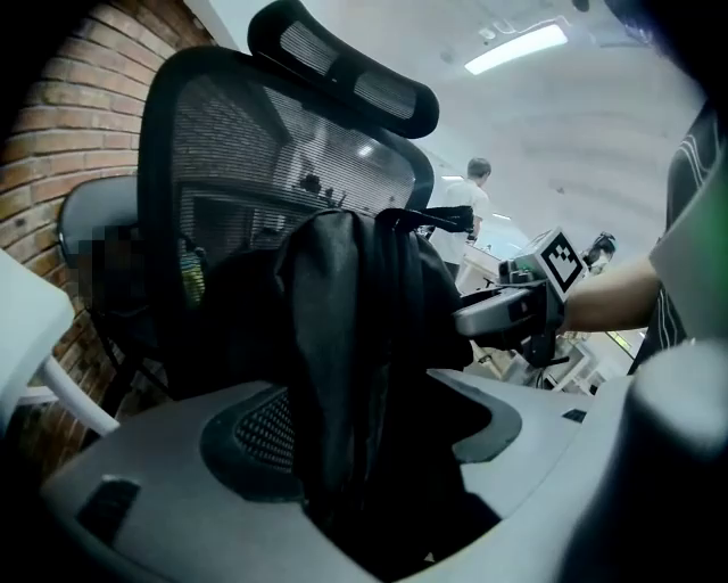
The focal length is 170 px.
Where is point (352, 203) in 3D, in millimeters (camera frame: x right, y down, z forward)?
(-22, -155, 286)

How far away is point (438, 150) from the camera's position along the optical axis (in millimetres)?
2270

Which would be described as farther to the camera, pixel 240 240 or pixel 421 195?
pixel 421 195

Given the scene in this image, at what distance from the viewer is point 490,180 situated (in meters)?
2.565

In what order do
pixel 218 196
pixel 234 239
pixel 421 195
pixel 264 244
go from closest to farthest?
1. pixel 218 196
2. pixel 234 239
3. pixel 264 244
4. pixel 421 195

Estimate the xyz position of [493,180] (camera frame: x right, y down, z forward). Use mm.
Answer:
(2527, -2157, 2562)

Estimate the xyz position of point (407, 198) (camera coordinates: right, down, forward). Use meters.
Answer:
(0.096, -0.202, 0.347)

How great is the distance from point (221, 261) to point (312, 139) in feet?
0.707

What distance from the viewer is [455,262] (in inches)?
48.19

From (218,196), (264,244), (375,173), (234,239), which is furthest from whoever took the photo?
(375,173)

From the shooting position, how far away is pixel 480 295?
7.79 inches

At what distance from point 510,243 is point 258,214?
4.993 meters

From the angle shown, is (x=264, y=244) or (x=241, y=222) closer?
(x=241, y=222)

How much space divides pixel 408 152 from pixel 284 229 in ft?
1.010

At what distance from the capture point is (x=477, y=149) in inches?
86.12

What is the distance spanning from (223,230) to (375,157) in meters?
0.284

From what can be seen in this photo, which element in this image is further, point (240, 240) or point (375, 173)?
point (375, 173)

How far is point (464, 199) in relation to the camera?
1.055m

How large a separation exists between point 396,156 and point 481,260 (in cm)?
285.2

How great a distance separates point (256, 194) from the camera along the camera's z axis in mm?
183

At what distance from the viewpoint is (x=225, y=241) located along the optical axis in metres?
0.178

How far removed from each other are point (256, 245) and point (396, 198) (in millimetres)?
282

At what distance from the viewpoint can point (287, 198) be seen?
0.214 metres
